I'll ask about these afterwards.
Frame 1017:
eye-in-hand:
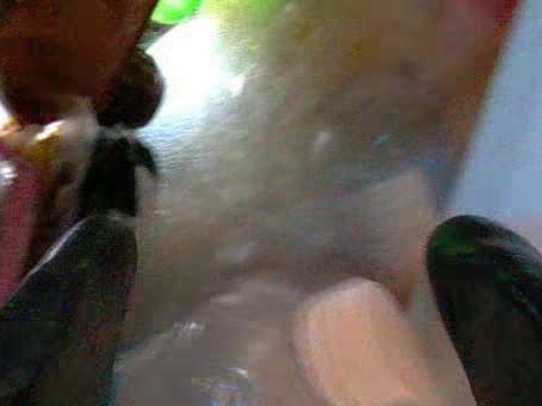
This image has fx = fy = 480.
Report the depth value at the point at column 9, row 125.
It's about 0.360 m away.

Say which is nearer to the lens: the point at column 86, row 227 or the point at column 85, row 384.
The point at column 85, row 384 sits closer.

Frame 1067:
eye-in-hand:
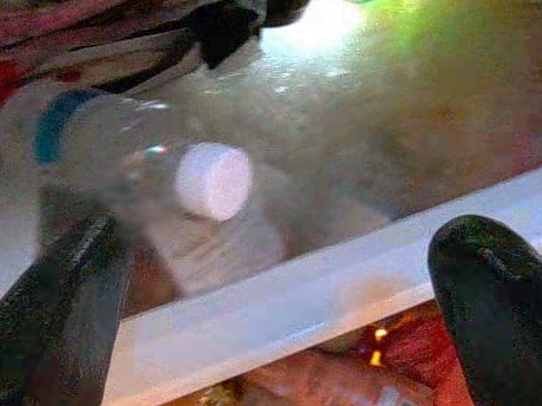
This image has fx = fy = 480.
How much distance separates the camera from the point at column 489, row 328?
It's roughly 0.082 m from the lens.

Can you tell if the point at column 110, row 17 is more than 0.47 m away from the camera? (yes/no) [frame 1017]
No

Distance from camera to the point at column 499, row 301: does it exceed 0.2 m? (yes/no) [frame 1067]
No

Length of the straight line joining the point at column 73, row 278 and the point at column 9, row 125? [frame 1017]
They're about 0.341 m apart.

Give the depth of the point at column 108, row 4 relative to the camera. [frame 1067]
Close to 0.347 m.

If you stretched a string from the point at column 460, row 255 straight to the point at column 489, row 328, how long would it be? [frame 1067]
They're about 0.015 m apart.

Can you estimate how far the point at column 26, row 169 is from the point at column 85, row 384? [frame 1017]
Approximately 0.306 m.

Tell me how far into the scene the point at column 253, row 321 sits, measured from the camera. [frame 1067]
Close to 0.156 m.

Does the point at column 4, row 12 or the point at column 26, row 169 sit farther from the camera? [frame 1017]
Farther: the point at column 26, row 169

